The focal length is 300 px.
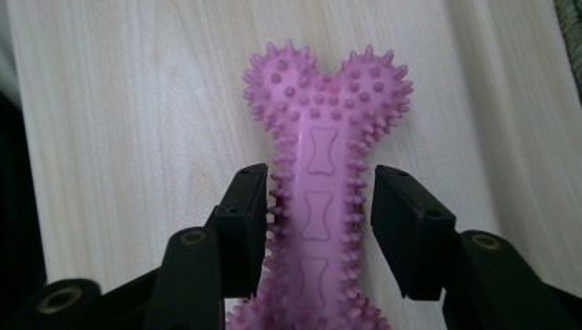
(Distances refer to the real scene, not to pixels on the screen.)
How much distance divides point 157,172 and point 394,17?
12.1cm

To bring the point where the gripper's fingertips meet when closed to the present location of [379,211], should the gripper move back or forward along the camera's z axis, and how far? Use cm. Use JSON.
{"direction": "back", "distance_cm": 2.4}

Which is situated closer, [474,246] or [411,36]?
[474,246]

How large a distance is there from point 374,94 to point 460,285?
5.1 centimetres

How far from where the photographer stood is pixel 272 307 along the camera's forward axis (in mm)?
79

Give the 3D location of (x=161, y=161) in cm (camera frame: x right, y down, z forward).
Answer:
(-5.5, -0.1, 12.6)

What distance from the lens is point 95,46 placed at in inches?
5.17

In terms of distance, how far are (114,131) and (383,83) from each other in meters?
0.111

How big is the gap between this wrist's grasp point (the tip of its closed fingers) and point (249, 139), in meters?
0.034

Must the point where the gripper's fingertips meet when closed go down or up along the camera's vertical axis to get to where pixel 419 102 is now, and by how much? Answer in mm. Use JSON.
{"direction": "up", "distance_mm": 33}

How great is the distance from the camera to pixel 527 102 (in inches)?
4.85

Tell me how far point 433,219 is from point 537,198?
0.284ft

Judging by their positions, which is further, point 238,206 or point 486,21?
point 486,21

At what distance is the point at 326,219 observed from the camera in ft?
0.262

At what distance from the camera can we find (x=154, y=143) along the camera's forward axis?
0.127 meters

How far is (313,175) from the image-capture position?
8.1 cm

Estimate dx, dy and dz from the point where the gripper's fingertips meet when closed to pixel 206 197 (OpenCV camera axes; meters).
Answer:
(-0.044, 0.007, 0.012)

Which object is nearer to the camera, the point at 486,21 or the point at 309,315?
the point at 309,315

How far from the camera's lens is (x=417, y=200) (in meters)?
0.074

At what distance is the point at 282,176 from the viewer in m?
0.083

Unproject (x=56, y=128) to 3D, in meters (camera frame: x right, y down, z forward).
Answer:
(-0.101, -0.016, 0.128)

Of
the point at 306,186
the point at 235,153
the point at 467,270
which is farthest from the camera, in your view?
the point at 235,153

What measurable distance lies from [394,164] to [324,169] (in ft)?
0.176

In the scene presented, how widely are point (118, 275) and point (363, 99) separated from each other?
11.8cm

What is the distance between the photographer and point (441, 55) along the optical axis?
126 mm

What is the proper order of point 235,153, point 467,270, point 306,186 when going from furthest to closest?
point 235,153, point 306,186, point 467,270

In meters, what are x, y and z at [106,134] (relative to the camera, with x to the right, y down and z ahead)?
(-0.079, -0.013, 0.128)
